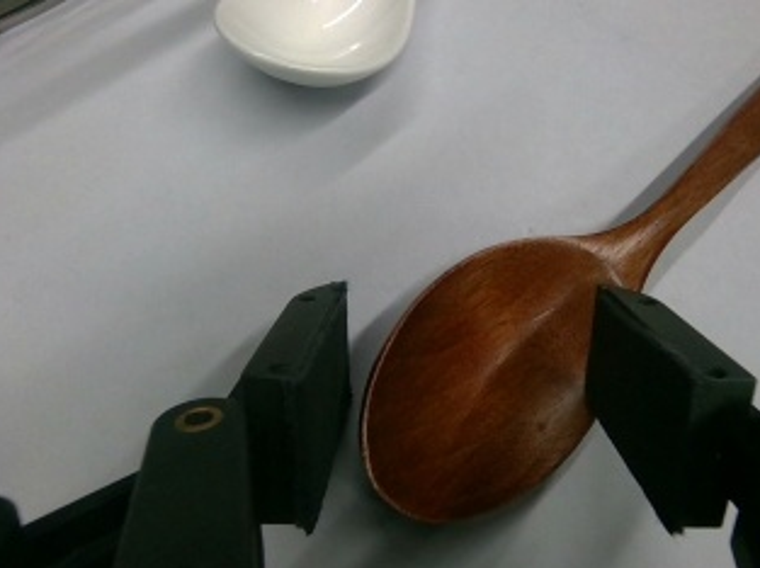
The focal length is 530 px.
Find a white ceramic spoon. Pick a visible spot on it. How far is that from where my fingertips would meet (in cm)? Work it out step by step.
Where the fingertips would meet: pixel (469, 326), depth ≈ 11.4 cm
White ceramic spoon: pixel (319, 42), depth ≈ 13.1 cm
Forward = object depth − fingertip depth = 13.1 − 11.4 = 1.7 cm
Right of the fingertips ≈ -3.6 cm
Down from the fingertips ≈ -7.0 cm
Total distance = √(forward² + right² + down²) = √(1.7² + (-3.6)² + (-7.0)²) = 8.1 cm
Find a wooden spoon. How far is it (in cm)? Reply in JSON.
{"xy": [477, 418], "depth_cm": 9.3}
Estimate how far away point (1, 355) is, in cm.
10.7
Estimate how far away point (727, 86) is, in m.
0.16
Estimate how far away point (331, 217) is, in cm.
12.7
